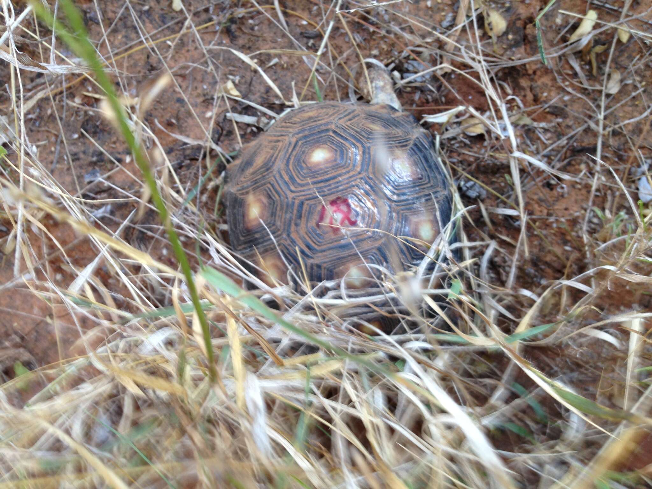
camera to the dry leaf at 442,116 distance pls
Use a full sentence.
The z-distance from the camera to the dry leaf at 442,116 is 0.394 meters.
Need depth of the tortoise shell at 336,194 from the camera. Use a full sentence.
In this image, the depth of the tortoise shell at 336,194 is roughly 0.306 meters.
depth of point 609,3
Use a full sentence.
Point 609,3 appears at a camera distance of 0.378 meters.
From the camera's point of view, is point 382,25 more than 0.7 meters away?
No
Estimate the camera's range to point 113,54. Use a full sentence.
From where the picture was taken, point 113,54 is about 0.411 meters away.
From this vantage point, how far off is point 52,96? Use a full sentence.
Point 52,96 sits 0.390 meters from the camera.
